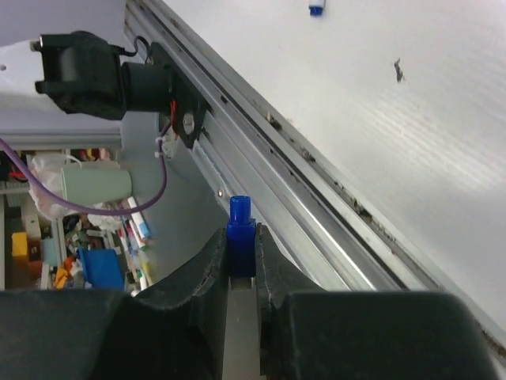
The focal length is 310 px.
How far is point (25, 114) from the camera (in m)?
0.587
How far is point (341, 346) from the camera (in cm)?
3.0
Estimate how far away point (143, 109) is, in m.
0.398
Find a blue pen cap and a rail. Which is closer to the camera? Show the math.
Blue pen cap: at (240, 226), depth: about 12.9 cm
Rail: at (316, 206), depth: about 23.7 cm
Comparison: 12.9 < 23.7
Closer to the camera: blue pen cap
